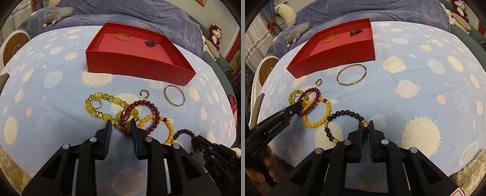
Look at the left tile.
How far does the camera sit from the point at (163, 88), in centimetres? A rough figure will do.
18 cm
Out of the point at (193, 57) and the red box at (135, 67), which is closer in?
The red box at (135, 67)
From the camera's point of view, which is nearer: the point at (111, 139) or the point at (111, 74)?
The point at (111, 139)
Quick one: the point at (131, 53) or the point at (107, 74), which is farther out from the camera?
The point at (131, 53)
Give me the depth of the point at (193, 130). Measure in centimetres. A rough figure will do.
14 cm
